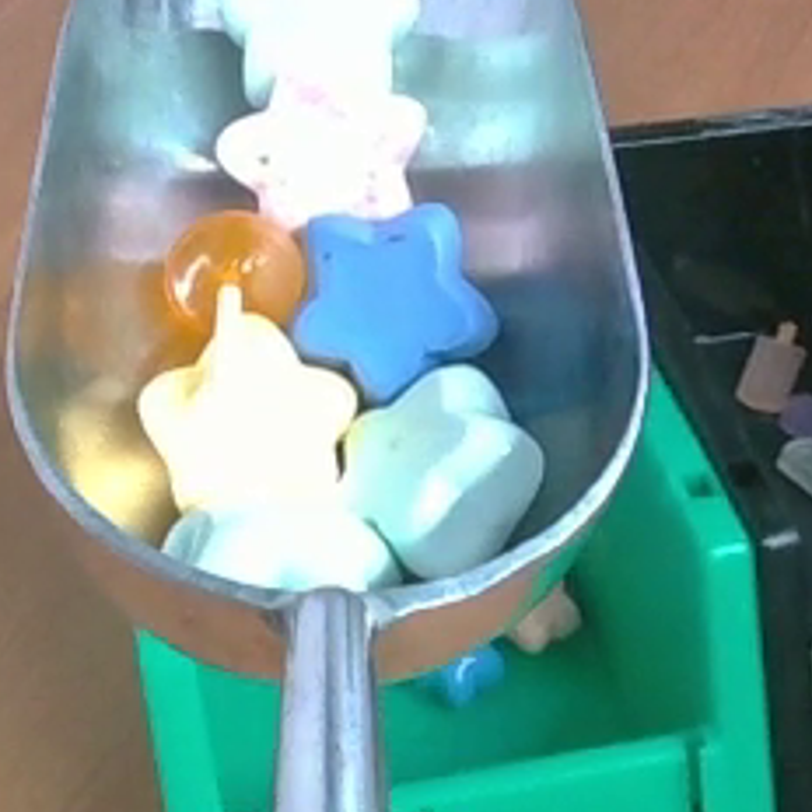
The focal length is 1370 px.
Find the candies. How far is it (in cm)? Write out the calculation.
Location: (320, 344)
Endpoints: (291, 335), (463, 266)
Size in pixels = √((463 - 291)² + (335 - 266)²) = 185 px
Physical size ≈ 2.0 cm
Depth = focal length × physical size / size in pixels = 1370 × 2.0 / 185 = 14.8 cm
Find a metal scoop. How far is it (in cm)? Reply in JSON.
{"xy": [92, 239], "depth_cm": 14.6}
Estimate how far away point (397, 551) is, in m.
0.127
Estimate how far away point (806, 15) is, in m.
0.555
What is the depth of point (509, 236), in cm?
15.1
